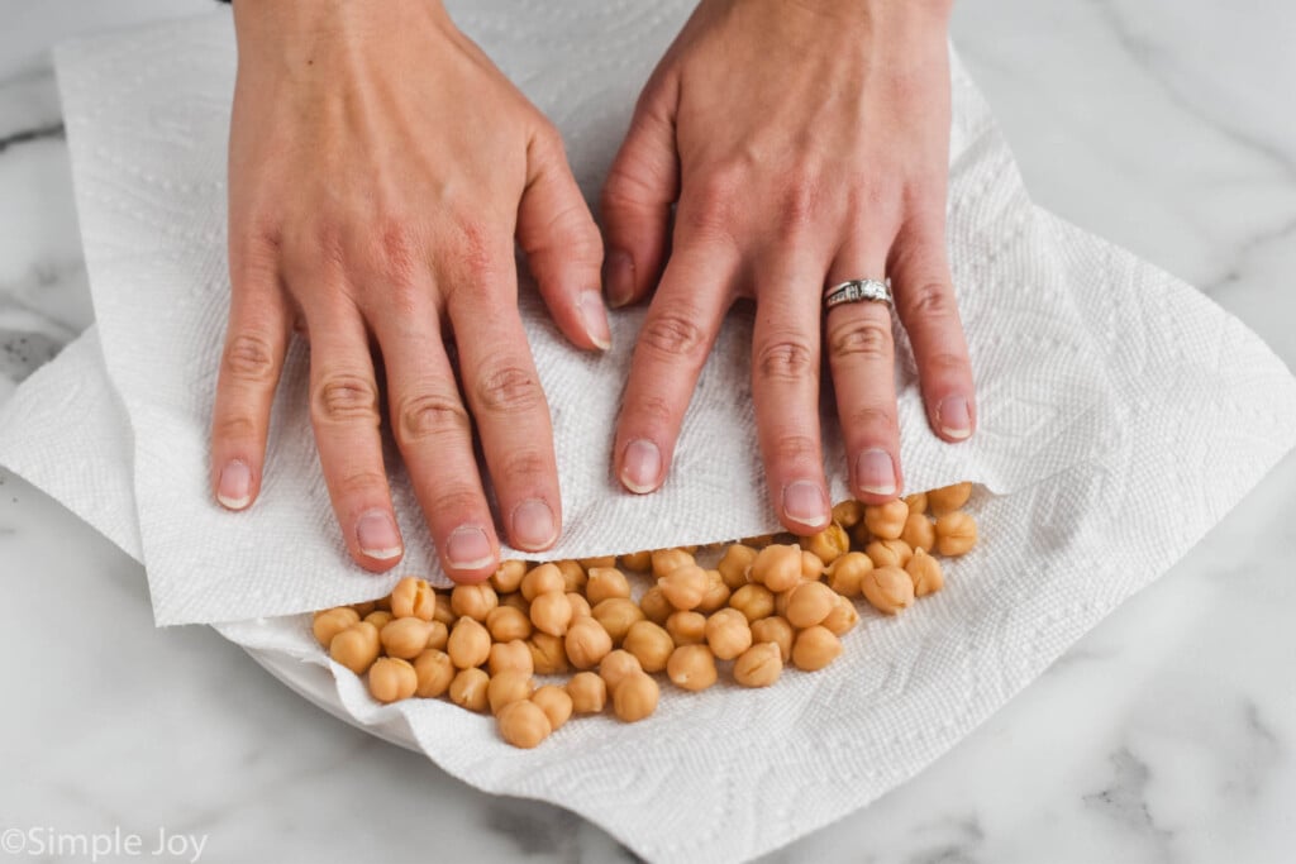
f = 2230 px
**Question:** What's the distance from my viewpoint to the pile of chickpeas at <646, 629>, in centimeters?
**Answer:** Its depth is about 63.2 centimeters.

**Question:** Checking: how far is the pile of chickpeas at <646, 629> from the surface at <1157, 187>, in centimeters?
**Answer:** Around 29.5 centimeters.

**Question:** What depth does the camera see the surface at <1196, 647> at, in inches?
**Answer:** 25.9 inches.

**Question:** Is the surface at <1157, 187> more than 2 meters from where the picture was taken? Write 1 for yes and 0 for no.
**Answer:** 0

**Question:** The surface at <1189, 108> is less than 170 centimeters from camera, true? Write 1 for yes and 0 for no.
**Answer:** 1

